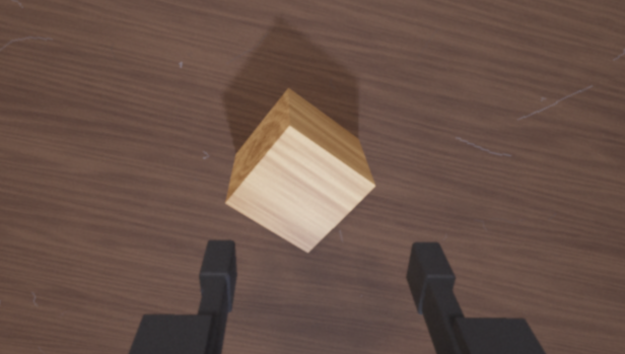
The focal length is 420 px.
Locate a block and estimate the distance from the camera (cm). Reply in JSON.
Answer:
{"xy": [298, 172], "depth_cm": 18.3}

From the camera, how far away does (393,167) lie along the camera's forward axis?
0.241 meters

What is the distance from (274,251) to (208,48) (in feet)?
0.427

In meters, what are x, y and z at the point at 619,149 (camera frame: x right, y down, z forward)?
(0.167, -0.015, 0.243)

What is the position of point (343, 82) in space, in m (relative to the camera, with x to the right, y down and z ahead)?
(0.015, -0.048, 0.213)

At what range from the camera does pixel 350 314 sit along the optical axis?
0.299m

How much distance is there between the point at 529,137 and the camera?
23.6cm

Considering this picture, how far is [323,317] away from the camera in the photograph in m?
0.299

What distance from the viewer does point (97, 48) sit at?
0.196 metres

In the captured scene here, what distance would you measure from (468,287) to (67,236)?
258 mm

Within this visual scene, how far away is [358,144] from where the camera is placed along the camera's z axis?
22.2cm

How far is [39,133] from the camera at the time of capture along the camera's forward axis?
0.216 meters

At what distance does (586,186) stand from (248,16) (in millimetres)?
213

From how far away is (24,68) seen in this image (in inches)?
7.82
